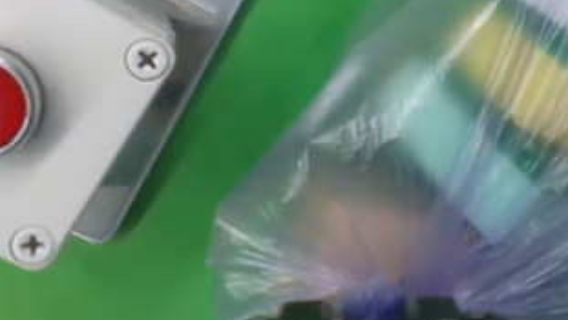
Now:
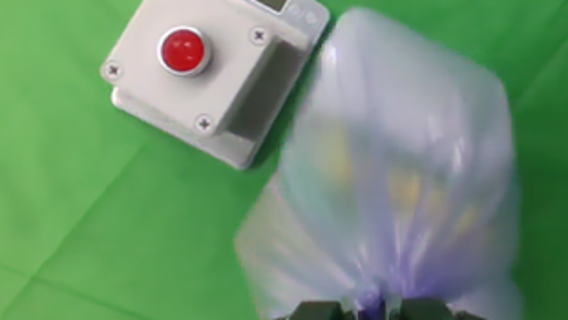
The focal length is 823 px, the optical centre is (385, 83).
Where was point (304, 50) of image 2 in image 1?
[213, 30]
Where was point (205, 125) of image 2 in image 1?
[34, 246]
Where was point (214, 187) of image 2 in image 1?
[50, 268]
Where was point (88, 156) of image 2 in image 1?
out of view
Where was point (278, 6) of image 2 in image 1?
out of view
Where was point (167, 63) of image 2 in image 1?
out of view
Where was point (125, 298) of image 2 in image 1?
out of view
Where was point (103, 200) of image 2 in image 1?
out of view
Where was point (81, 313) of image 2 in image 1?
out of view
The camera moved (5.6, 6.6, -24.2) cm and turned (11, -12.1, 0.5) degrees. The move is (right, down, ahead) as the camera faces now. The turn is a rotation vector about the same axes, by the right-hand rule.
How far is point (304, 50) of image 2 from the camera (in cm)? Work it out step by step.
Same point in image 1: (213, 30)
Lens distortion: small
With the camera's turn undone = (213, 30) rotated by (-11, 12.1, -0.5) degrees = (389, 189)
Shift in y = 189 - 50 = 139 px
Pixels from centre = 189 - 83 = 106 px
Depth = (focal length * move down - pixels from centre * move ahead) / shift = (823 * 6.6 - 106 * (-24.2)) / 139 = (5431.8 - (-2565.2)) / 139 = 7997 / 139 = 57.5 cm
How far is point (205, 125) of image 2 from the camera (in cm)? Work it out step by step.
Same point in image 1: (34, 246)
Lens distortion: small
With the camera's turn undone = (34, 246) rotated by (-11, 12.1, -0.5) degrees = (214, 405)
Shift in y = 405 - 125 = 280 px
Pixels from centre = 405 - 83 = 322 px
Depth = (focal length * move down - pixels from centre * move ahead) / shift = (823 * 6.6 - 322 * (-24.2)) / 280 = (5431.8 - (-7792.4)) / 280 = 13224.2 / 280 = 47.2 cm
